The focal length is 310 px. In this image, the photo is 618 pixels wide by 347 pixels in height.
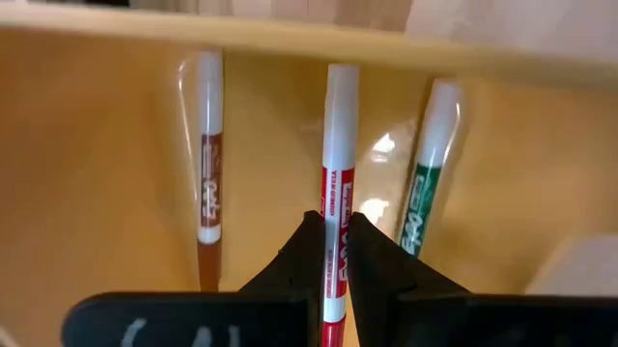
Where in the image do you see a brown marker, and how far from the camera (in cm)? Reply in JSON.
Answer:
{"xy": [208, 163], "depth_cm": 12.7}

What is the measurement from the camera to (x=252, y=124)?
4.83 inches

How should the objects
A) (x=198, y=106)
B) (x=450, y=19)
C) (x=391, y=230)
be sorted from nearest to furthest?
(x=450, y=19)
(x=198, y=106)
(x=391, y=230)

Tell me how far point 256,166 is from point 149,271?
64 millimetres

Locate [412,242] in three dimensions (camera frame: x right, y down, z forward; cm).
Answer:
(4.3, 2.8, 13.3)

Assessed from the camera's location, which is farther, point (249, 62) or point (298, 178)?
point (298, 178)

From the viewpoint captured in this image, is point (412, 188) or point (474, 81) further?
point (412, 188)

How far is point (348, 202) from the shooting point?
9.9cm

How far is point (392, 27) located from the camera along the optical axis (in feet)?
0.321

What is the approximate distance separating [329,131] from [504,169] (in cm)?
7.3

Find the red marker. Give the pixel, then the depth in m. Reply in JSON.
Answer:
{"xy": [338, 173], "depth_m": 0.096}

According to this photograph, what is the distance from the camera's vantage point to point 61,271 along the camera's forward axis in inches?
3.65

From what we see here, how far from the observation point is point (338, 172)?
0.096 meters

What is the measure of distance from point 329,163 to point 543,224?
0.331ft

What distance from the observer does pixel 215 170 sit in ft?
0.425

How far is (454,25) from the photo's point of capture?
0.095 meters

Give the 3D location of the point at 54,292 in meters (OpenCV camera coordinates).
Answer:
(-0.076, 0.035, 0.092)

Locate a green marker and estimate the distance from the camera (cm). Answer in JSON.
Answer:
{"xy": [424, 163], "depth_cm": 11.5}

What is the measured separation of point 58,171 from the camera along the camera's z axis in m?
0.085
